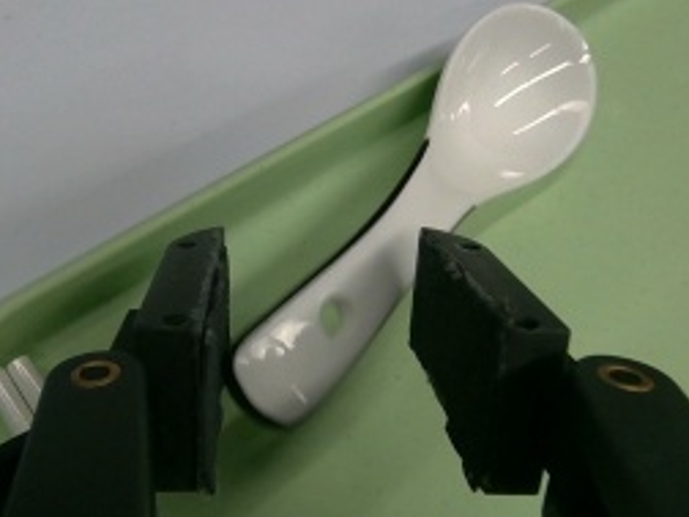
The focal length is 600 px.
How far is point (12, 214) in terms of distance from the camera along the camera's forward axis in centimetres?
12.2

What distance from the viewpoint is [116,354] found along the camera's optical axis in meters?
0.069

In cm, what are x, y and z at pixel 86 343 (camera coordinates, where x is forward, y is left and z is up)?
(11.3, 5.1, -1.7)

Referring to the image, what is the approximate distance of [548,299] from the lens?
154 millimetres

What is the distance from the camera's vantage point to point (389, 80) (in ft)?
0.576

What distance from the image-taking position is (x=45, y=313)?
10.6 centimetres

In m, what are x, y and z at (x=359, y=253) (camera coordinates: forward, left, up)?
(0.122, -0.003, 0.001)

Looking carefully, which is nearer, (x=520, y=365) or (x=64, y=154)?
(x=520, y=365)

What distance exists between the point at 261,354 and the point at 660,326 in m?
0.107

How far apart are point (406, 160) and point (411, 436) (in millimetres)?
71

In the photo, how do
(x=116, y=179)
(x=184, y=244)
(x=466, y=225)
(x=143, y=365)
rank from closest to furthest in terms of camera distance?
(x=143, y=365) < (x=184, y=244) < (x=116, y=179) < (x=466, y=225)

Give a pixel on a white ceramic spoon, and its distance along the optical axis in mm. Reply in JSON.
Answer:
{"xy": [512, 105], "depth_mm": 165}

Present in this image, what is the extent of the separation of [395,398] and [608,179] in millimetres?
97

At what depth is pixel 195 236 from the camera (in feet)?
0.313

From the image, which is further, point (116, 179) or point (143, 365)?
point (116, 179)

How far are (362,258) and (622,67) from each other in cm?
13.7

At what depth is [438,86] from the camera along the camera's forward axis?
15.5 centimetres

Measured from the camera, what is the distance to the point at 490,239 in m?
0.157
